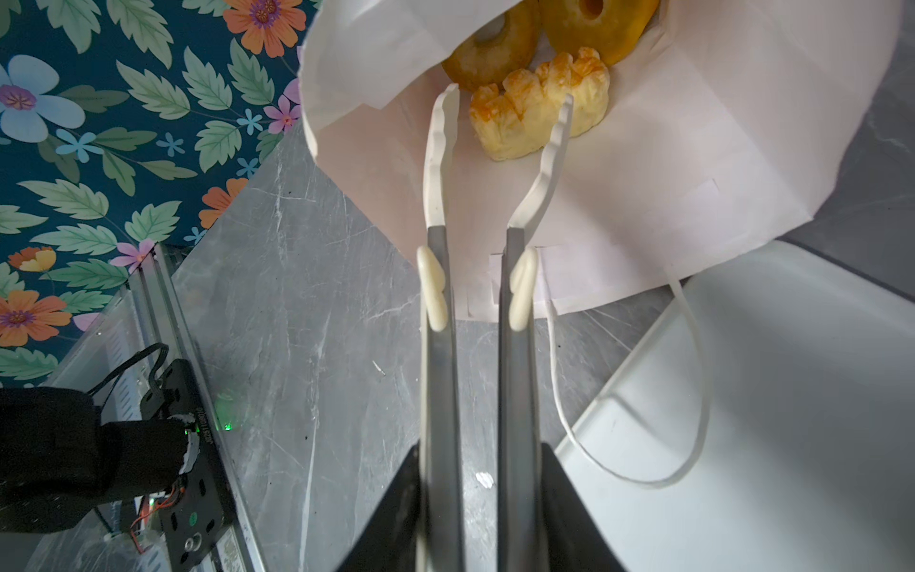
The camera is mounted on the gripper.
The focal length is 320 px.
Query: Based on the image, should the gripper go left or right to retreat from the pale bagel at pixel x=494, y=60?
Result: Left
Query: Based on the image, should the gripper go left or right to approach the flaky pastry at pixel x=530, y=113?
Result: Right
